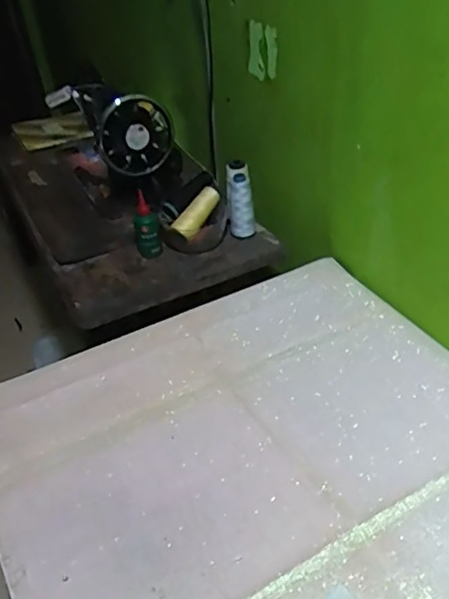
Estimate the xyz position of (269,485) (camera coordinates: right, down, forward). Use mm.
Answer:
(51, 211, 597)

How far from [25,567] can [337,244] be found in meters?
0.641

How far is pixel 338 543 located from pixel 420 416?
19.7 centimetres

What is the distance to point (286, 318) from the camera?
80.9cm

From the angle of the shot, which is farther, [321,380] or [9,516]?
[321,380]

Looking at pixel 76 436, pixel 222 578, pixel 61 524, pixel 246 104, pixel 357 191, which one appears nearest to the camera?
pixel 222 578

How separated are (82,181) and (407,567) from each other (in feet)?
3.150

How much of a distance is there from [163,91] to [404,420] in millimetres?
947

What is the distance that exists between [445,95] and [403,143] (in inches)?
3.67

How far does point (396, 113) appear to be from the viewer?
2.278 feet

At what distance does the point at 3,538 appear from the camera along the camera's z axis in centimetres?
57.1

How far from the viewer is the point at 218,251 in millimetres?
989

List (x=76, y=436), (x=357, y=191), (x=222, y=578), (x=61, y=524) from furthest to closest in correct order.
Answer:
1. (x=357, y=191)
2. (x=76, y=436)
3. (x=61, y=524)
4. (x=222, y=578)

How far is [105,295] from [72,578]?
0.482 m

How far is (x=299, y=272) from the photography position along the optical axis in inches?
34.89

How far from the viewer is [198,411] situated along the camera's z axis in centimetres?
69.3

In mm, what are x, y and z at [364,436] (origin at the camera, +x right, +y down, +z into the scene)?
(168, 165, 636)

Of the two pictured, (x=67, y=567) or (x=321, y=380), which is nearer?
(x=67, y=567)

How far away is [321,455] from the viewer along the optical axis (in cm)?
62.1

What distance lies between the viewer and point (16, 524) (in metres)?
0.584

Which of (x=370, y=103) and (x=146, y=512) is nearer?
(x=146, y=512)

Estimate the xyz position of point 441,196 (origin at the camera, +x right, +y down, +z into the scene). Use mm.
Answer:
(263, -124, 662)

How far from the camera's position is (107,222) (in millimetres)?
1012
